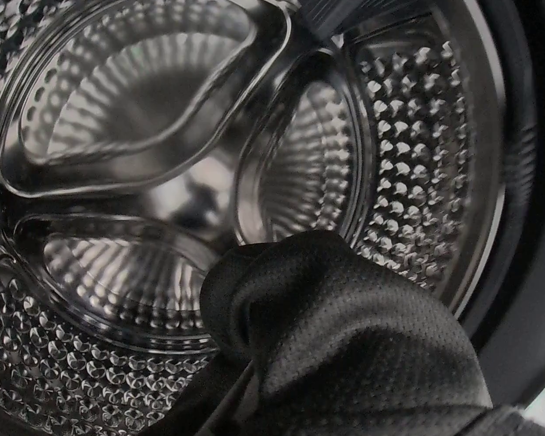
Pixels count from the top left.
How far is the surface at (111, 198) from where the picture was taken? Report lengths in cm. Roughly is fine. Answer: Roughly 21 centimeters.
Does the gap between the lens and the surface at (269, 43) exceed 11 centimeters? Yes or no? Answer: Yes.
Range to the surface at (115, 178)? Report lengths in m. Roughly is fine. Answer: Roughly 0.20 meters.
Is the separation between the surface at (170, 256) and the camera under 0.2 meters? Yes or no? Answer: No.
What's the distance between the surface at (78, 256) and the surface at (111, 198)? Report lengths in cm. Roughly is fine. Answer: Roughly 9 centimeters.
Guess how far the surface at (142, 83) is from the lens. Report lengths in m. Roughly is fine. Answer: Roughly 0.19 meters.
